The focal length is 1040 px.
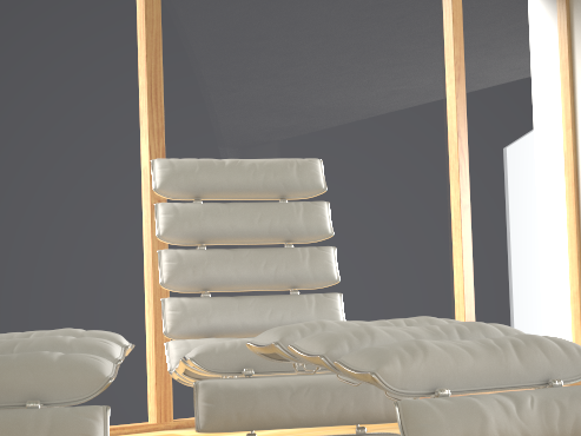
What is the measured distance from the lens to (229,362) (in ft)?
8.46

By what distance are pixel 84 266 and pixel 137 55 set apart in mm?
921

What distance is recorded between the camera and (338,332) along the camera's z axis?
78.9 inches

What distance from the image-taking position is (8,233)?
3.95 m

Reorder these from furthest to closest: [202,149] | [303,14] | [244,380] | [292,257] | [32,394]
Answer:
1. [303,14]
2. [202,149]
3. [292,257]
4. [244,380]
5. [32,394]

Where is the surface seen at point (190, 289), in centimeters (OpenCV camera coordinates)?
(-31, 22, 319)

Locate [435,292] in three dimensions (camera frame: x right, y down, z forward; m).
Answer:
(0.74, 0.39, 5.36)

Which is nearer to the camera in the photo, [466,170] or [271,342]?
[271,342]

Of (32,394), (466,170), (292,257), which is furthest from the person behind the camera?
(466,170)

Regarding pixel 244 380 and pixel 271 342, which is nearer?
pixel 271 342

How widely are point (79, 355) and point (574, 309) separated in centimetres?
459

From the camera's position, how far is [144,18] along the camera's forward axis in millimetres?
4408

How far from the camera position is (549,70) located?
611 cm

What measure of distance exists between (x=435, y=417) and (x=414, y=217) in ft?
11.9

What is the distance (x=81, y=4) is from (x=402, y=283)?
2076 millimetres

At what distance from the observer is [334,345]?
77.1 inches

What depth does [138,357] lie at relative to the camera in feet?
13.9

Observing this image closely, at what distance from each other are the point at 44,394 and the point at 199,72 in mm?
2842

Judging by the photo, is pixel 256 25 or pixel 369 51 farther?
pixel 369 51

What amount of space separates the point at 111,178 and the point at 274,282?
50.0 inches

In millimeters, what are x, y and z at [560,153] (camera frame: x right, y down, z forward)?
(1560, -368, 6105)

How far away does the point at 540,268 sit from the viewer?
5898 mm

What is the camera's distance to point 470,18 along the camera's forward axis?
5722 millimetres
